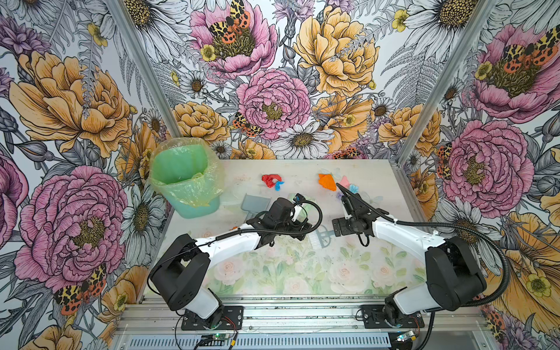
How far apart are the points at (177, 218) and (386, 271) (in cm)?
90.0
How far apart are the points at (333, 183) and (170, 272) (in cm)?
85.4
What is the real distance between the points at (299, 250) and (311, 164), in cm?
50.2
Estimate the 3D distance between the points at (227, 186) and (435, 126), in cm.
101.6
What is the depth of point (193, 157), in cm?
95.6
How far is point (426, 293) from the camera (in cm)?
52.5
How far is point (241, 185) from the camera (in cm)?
112.7
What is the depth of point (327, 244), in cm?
92.9
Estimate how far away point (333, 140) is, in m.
1.170
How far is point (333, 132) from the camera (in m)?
1.136
